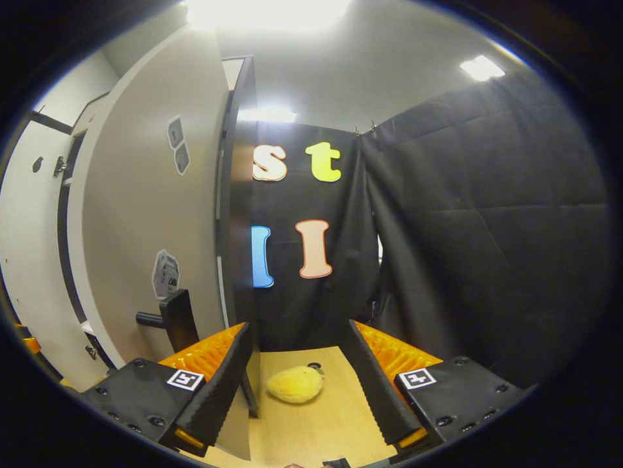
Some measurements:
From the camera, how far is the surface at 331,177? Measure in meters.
About 1.062 meters.
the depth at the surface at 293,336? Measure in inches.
About 35.3 inches.
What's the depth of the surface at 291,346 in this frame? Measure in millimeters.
About 887 millimeters.
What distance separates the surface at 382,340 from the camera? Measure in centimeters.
About 10.6 centimeters.
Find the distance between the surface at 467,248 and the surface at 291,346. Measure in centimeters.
About 91.7 centimeters.
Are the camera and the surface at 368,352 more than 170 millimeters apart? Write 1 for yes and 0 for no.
0
